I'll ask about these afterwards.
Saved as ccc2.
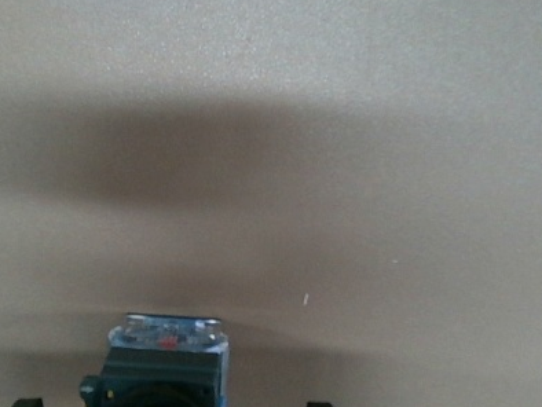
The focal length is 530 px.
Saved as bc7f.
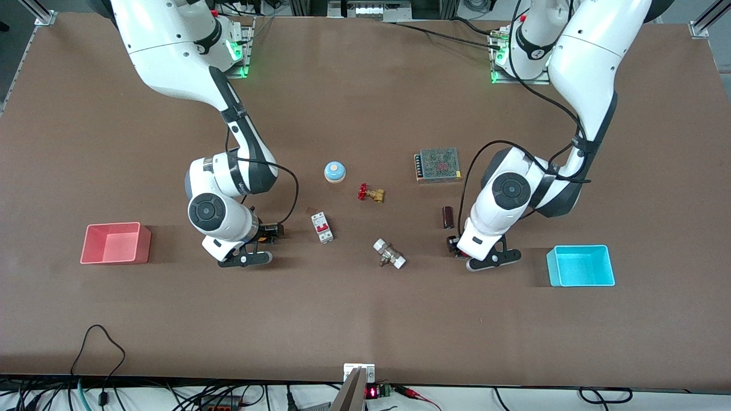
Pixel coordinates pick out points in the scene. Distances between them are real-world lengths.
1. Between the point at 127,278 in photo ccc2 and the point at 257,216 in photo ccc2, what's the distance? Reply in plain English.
The distance from the point at 127,278 in photo ccc2 to the point at 257,216 in photo ccc2 is 0.046m.
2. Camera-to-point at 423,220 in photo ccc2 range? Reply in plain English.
The distance from the camera to the point at 423,220 in photo ccc2 is 0.172m.
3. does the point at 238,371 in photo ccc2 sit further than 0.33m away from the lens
No.
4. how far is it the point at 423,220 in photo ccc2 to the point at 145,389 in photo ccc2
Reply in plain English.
The distance of the point at 423,220 in photo ccc2 from the point at 145,389 in photo ccc2 is about 0.098m.
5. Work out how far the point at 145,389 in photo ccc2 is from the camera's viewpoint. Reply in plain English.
The point at 145,389 in photo ccc2 lies at roughly 0.133m from the camera.
